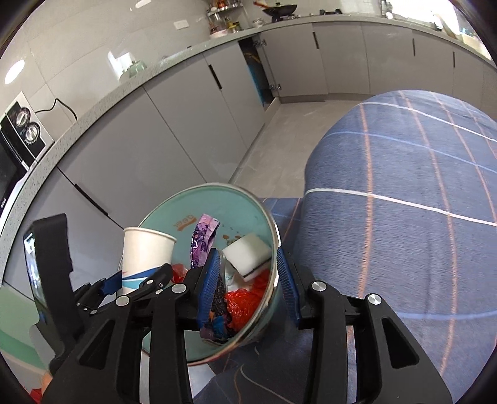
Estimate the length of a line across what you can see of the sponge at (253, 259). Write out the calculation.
True span ≈ 5.7 cm
Edge pixels: (239, 238), (262, 272)
Span in pixels = √((262 − 239)² + (272 − 238)²) = 41 px
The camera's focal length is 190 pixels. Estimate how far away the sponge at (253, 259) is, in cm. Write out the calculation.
Distance from the camera = focal length × true span ÷ span in pixels = 190 × 5.7 ÷ 41 = 26.4 cm
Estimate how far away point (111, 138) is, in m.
0.462
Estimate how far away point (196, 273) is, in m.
0.093
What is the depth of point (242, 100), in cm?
105.3
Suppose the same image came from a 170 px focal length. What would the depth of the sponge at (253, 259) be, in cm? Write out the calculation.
Distance from the camera = focal length × true span ÷ span in pixels = 170 × 5.7 ÷ 41 = 23.6 cm
